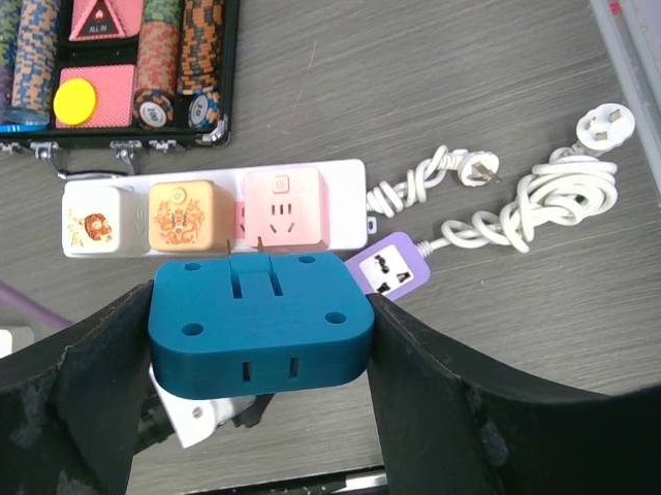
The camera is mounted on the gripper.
[request] Which direction should the blue plug @ x=261, y=317 be nudged, right or left, to bring it sideways toward the purple power strip @ x=389, y=268 in the picture?
[reply] right
[request] If the purple power strip @ x=389, y=268 and the blue plug @ x=261, y=317 exchange spots in this image, where does the purple power strip @ x=389, y=268 sit relative to the blue plug @ x=261, y=317, left or right?
[reply] left
[request] When painting this scene from back to front, would the purple power strip @ x=389, y=268 be painted after the blue plug @ x=261, y=317?
[reply] no
